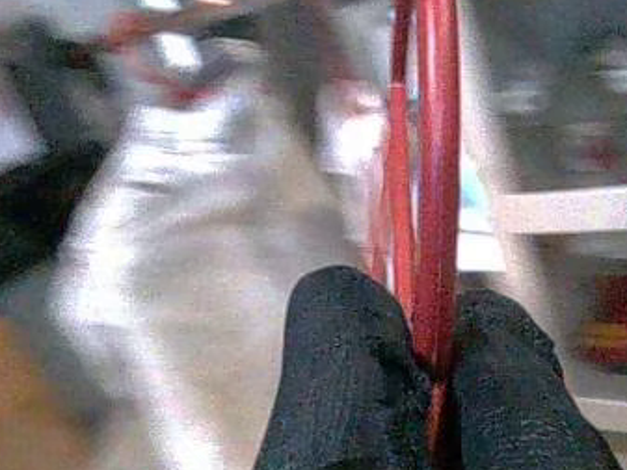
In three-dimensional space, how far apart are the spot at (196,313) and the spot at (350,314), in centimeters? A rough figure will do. About 50 cm.
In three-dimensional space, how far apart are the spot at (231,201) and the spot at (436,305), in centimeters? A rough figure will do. About 54 cm.
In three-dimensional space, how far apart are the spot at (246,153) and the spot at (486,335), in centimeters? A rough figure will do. About 55 cm.
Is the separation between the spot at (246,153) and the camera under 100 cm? Yes.
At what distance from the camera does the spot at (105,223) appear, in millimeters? About 547 mm.
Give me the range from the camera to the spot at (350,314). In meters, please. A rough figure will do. About 0.08 m.
